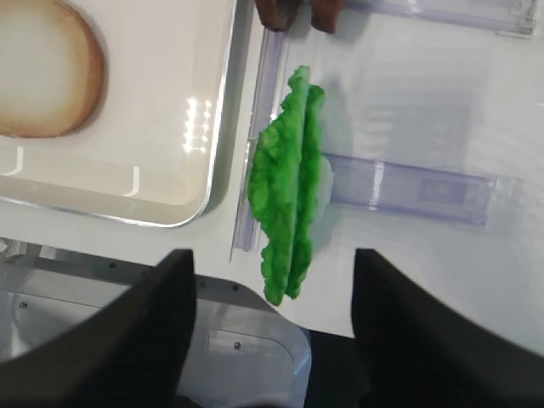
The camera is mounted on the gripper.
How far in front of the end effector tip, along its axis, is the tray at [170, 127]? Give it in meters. Roughly 0.179 m.
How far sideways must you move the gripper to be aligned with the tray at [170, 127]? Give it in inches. Something like 2.8 in left.
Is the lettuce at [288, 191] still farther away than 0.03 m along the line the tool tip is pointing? Yes.
